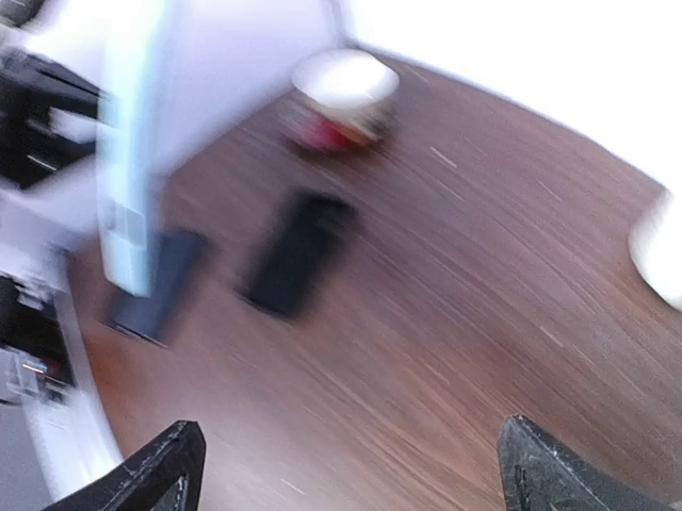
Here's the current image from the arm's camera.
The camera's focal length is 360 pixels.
Q: Tell me the sideways offset of the black soft phone case located at (315, 223) relative to the end effector.
A: Left by 3.9 centimetres.
Q: How much approach distance remains between the fingertips and the black soft phone case located at (315, 223)?
A: 34.6 centimetres.
